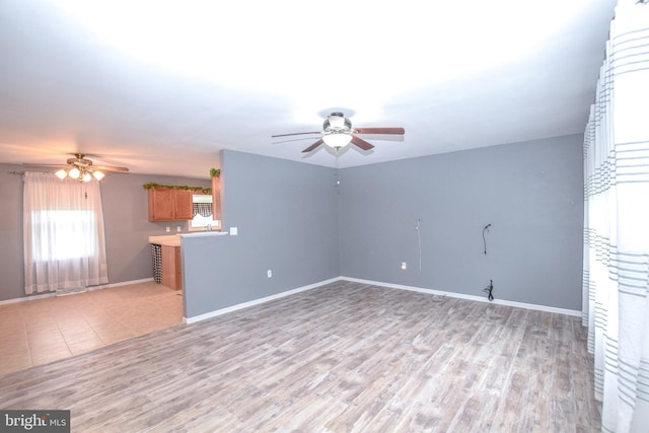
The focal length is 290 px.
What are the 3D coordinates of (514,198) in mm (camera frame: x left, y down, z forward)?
(-2937, -282, 4531)

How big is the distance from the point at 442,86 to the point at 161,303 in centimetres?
536

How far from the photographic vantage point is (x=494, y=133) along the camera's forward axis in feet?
13.0

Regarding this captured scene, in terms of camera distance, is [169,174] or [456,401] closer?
[456,401]

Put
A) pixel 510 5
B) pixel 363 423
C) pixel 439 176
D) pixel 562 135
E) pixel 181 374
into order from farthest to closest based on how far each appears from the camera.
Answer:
1. pixel 439 176
2. pixel 562 135
3. pixel 181 374
4. pixel 363 423
5. pixel 510 5

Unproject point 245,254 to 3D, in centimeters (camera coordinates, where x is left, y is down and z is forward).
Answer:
(129, 61, 480)

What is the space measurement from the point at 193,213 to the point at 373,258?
471 cm

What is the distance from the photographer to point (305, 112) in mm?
2943

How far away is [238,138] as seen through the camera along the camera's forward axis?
12.8ft

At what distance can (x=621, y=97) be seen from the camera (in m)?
1.29

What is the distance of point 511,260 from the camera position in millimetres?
4562

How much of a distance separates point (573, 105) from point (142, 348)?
5306 millimetres

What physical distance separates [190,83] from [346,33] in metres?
1.31

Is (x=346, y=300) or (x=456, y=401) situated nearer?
(x=456, y=401)

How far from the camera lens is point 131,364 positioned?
297cm

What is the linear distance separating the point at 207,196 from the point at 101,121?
496 cm

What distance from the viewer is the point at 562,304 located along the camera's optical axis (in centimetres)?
417

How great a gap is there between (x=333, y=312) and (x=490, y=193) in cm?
315

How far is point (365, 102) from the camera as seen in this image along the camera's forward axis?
2734 mm

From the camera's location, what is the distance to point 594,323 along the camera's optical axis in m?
2.69

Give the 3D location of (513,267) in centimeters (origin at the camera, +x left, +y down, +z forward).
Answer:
(-293, 79, 454)

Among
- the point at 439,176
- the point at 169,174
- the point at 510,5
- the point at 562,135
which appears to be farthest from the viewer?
the point at 169,174

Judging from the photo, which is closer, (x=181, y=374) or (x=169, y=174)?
(x=181, y=374)
